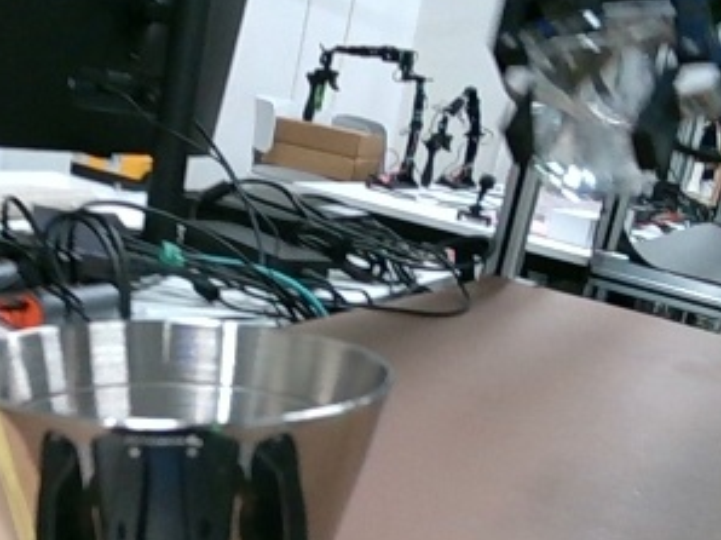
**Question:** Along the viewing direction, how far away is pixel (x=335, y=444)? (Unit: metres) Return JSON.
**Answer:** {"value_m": 0.094}

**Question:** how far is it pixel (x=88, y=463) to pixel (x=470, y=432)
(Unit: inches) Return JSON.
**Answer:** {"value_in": 23.8}

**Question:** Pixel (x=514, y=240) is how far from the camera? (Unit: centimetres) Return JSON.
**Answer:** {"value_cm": 136.1}

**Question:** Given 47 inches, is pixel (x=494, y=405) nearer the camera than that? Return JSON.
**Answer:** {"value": true}

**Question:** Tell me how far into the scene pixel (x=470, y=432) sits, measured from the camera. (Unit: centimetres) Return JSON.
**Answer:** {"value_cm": 67.1}

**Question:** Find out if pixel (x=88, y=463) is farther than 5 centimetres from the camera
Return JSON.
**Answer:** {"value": true}

